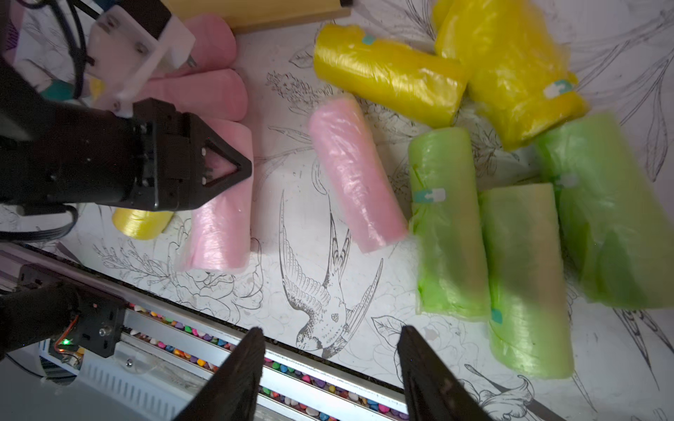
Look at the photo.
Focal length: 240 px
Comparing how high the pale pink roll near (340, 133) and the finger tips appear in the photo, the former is higher.
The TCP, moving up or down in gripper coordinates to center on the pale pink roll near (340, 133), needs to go 47 millimeters up.
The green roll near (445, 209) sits 140 millimeters from the gripper's fingertips.
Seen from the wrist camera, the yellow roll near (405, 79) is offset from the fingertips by 61 millimeters right.
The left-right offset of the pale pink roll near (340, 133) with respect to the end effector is 7 millimeters right.
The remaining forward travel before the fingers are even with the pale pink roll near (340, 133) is 155 millimeters.
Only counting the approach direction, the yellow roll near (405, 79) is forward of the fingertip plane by 161 millimeters.
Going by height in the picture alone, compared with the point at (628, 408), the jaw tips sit higher.
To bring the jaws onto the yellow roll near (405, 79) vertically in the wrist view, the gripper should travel 88 millimeters up.
